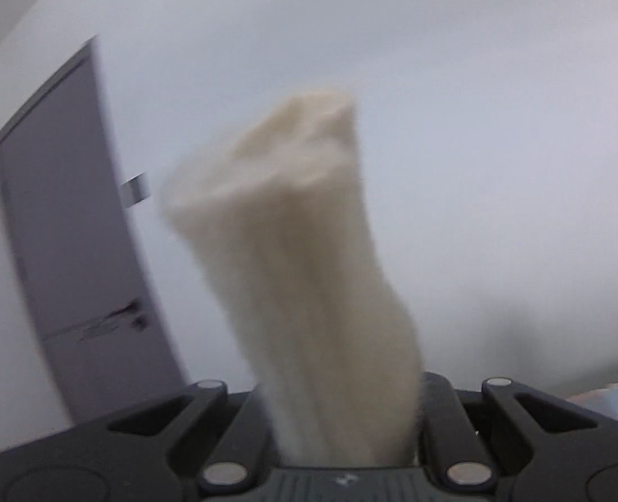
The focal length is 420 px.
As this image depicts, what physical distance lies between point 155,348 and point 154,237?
433 mm

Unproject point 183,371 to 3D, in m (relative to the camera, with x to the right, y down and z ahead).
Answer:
(-0.487, 0.454, 1.507)

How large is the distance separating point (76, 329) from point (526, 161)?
75.27 inches

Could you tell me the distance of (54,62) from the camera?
1571 millimetres

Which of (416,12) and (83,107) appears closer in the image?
(416,12)

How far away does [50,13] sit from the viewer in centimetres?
156.0

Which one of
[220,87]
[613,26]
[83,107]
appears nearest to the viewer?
[613,26]

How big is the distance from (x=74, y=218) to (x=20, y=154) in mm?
596

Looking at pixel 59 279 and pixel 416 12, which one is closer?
pixel 416 12

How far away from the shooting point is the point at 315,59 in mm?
1173

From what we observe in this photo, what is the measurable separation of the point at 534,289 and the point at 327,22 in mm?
1003

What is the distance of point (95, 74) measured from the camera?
4.858 feet

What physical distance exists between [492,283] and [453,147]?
0.401m

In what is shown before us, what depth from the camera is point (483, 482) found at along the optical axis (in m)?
0.052

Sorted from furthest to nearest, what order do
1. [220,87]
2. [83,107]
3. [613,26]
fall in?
[83,107] > [220,87] > [613,26]

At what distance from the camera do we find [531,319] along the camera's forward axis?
107.1 cm

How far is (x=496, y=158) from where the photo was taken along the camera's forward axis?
41.43 inches

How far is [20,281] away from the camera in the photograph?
1842mm

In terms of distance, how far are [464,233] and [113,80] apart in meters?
1.416

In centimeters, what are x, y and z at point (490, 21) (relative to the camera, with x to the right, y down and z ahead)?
(50.5, -66.7, 98.9)

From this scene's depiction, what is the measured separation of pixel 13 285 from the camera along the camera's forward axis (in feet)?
5.983

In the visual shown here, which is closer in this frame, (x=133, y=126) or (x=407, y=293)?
(x=407, y=293)

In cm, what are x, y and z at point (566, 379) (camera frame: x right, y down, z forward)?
(76.9, 39.1, 104.9)
